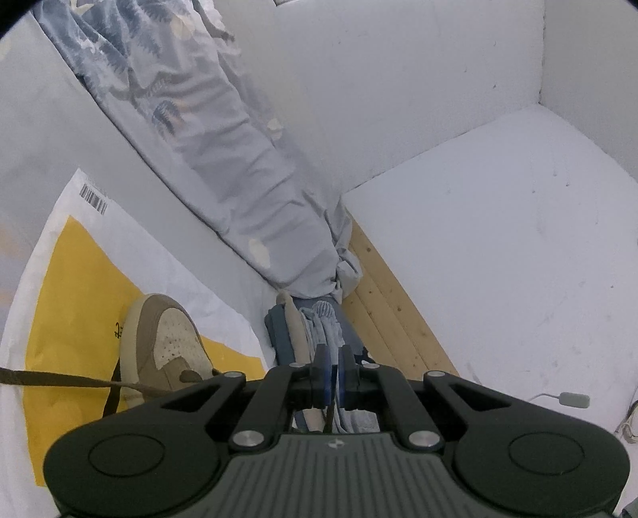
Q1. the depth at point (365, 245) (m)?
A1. 1.485 meters

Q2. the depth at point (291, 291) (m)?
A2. 0.986 meters

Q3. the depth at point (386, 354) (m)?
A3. 1.164 meters

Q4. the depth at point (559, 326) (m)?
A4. 1.013 meters

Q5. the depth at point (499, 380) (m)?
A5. 1.008 meters

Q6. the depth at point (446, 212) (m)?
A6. 1.498 meters

